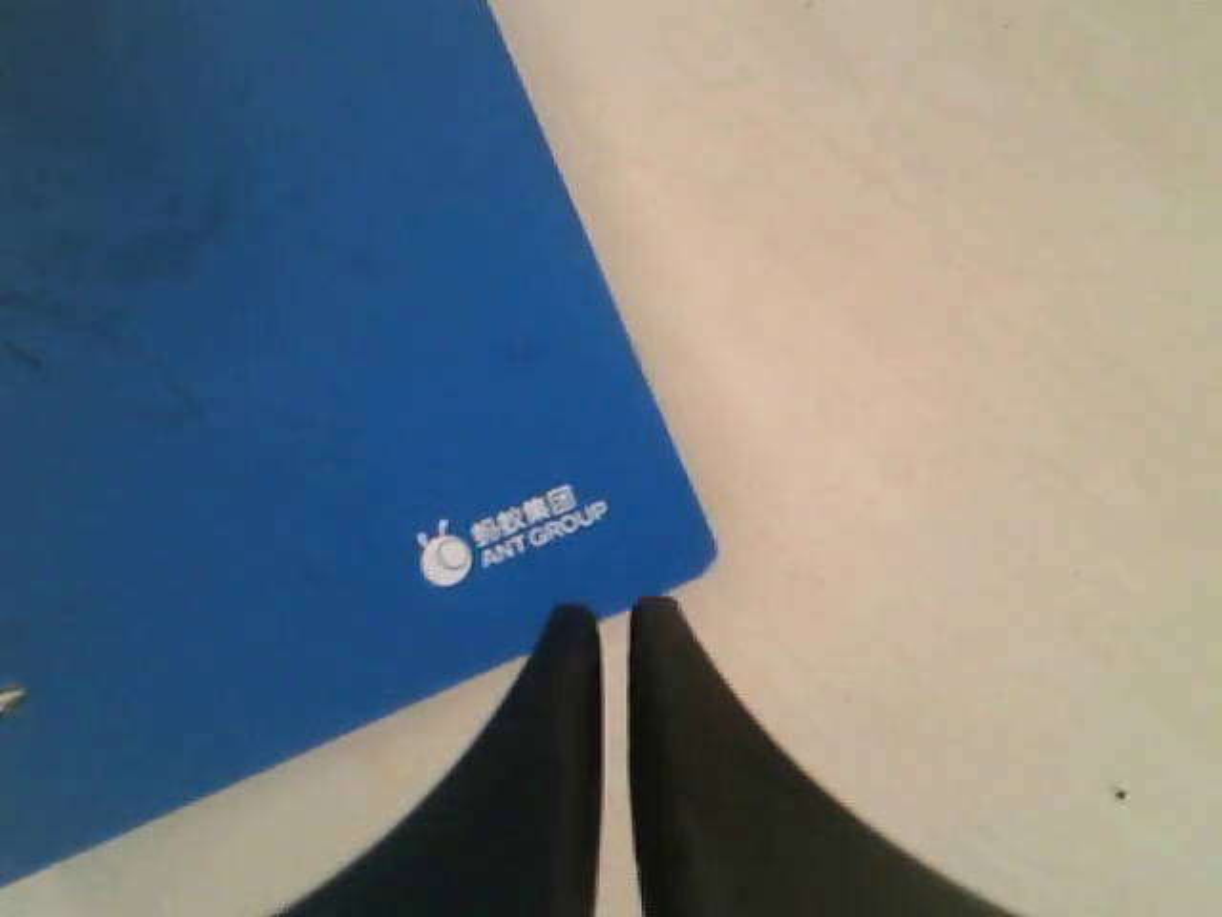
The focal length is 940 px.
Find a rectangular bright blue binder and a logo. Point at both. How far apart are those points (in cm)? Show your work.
Rectangular bright blue binder: pixel (333, 425), depth: about 18.8 cm
Logo: pixel (447, 558), depth: about 18.4 cm
Offset in the image plane: about 3.5 cm
Depth offset = 18.8 - 18.4 = 0.4 cm
Total distance = sqrt(offset in the image plane^2 + depth offset^2) = sqrt(3.5^2 + 0.4^2) = 3.5 cm
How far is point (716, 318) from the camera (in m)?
0.194
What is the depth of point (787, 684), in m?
0.184
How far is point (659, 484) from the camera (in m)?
0.186
